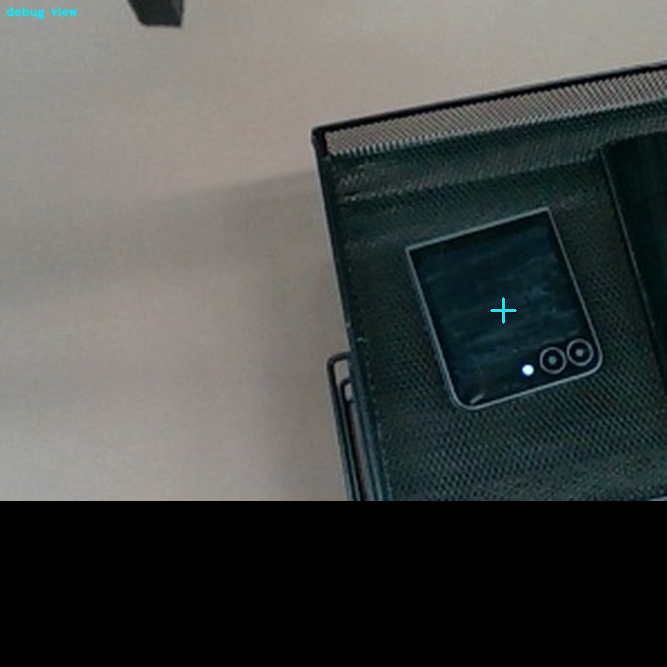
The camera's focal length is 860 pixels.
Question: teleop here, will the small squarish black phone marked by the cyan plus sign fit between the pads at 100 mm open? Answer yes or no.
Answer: Yes.

